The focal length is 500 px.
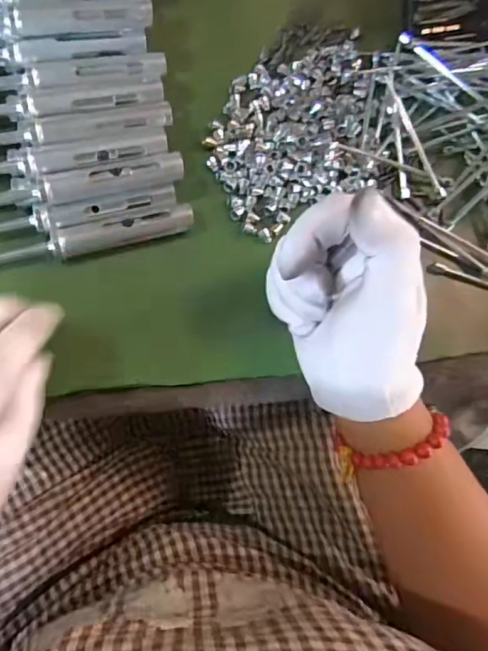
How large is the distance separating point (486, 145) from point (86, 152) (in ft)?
0.861

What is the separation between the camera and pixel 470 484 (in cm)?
29.7

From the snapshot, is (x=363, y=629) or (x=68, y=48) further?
(x=68, y=48)

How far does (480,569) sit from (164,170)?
0.952 ft

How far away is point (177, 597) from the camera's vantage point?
0.909 feet

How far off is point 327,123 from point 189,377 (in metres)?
0.193

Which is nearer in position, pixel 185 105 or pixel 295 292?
pixel 295 292

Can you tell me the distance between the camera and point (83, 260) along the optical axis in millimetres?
302

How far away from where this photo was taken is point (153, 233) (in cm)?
30.5

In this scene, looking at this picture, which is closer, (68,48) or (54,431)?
(68,48)

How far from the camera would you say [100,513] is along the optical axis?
1.317 ft

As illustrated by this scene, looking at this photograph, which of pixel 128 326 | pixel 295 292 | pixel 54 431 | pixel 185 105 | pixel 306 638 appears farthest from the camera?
pixel 54 431

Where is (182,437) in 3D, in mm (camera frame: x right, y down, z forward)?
(-61, 103, 470)

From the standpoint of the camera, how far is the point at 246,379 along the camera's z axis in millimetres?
317

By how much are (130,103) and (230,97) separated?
74 millimetres

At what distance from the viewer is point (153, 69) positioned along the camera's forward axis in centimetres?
30.2

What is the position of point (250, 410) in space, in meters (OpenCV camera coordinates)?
(0.003, 0.073, 0.451)

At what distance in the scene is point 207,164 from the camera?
0.328m

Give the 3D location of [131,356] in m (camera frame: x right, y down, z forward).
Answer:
(-0.072, 0.019, 0.307)

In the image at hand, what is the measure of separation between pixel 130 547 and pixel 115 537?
0.032 meters

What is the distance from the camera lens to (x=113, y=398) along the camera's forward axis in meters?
0.302

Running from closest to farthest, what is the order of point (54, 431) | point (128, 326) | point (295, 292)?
point (295, 292), point (128, 326), point (54, 431)

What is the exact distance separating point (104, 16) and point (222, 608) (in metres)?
0.346
